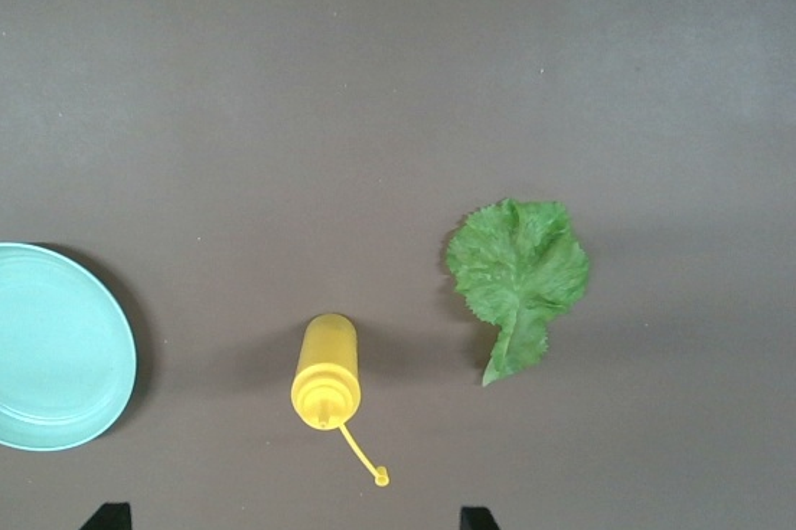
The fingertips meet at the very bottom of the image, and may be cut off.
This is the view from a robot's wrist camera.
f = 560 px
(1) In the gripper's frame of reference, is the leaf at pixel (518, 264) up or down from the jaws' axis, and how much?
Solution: up: 67 mm
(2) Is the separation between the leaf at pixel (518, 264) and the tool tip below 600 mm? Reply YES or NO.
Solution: YES
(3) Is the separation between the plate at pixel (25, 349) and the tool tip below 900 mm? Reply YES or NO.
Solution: YES
